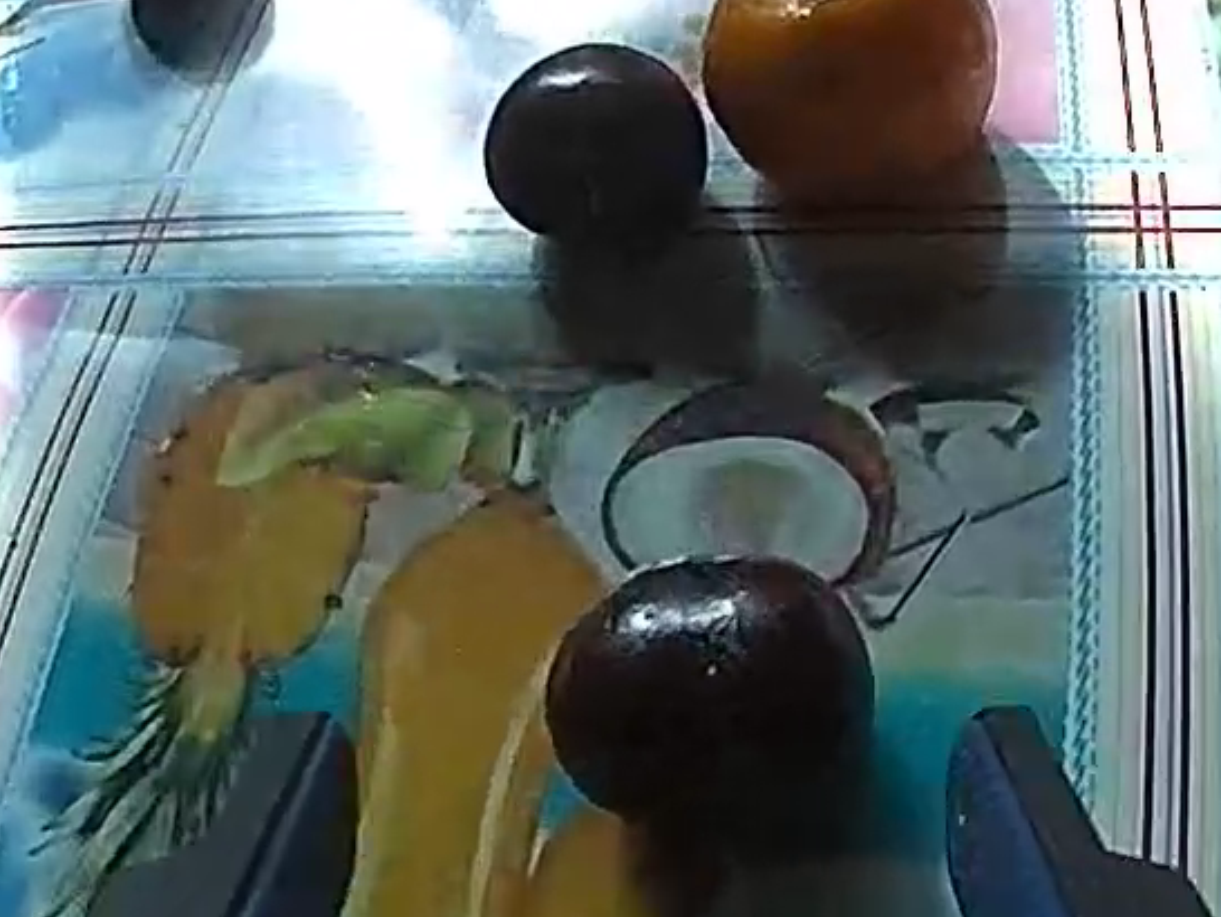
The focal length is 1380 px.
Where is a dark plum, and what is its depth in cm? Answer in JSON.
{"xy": [712, 703], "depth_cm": 12.2}
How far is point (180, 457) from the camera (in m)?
0.179
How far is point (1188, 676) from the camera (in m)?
0.134
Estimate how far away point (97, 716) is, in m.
0.159
